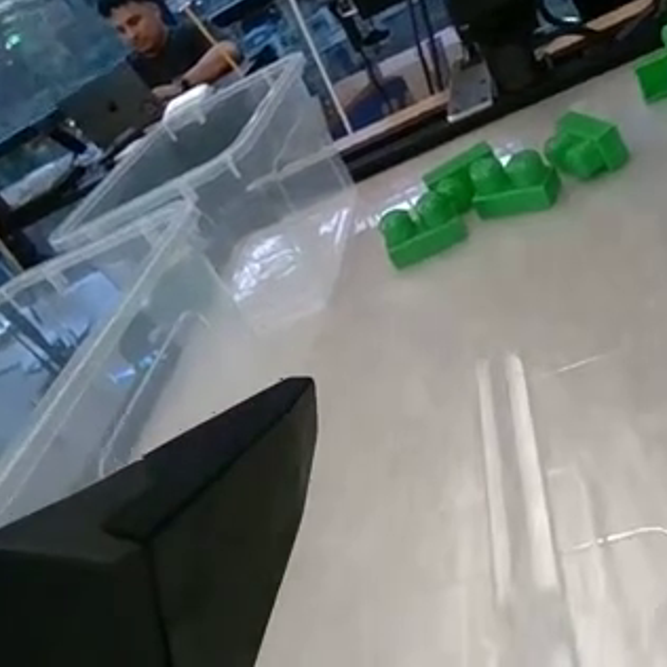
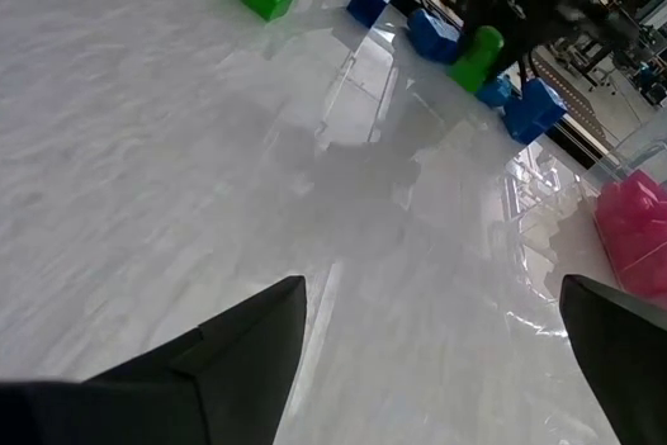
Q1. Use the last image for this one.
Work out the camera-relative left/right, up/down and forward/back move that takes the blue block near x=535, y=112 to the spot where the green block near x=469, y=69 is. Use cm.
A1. left: 7.6 cm, up: 5.1 cm and forward: 0.2 cm

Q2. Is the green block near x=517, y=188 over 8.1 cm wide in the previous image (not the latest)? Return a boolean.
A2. false

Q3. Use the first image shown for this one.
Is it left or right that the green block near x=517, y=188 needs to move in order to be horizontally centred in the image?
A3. left

